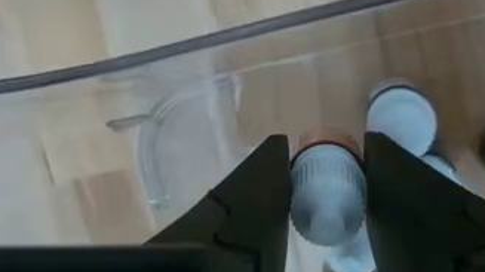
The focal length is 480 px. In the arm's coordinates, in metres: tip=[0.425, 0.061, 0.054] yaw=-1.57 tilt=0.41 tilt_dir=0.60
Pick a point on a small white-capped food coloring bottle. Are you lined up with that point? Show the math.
Small white-capped food coloring bottle: at (327, 199)
Spot straight below the gripper: (331, 158)
Gap right in the picture ≈ 0.002 m
Gap up in the picture ≈ -0.004 m
Picture right, in the arm's axes = (cos(yaw), sin(yaw)) = (cos(-1.57), sin(-1.57)) = (0.001, -1.000)
Picture up, in the arm's axes = (-sin(yaw), cos(yaw)) = (1.000, 0.001)
Move = gap right × picture right + gap up × picture up = 0.002 × (0.001, -1.000) + (-0.004) × (1.000, 0.001) = (-0.004, -0.002) m
Target = tip + move = (0.425, 0.061) + (-0.004, -0.002) = (0.421, 0.059) m
Distance to move = √((-0.004)² + (-0.002)²) = 0.004 m
Lined up (within 0.02 m)? 0.004 < 0.02, so yes
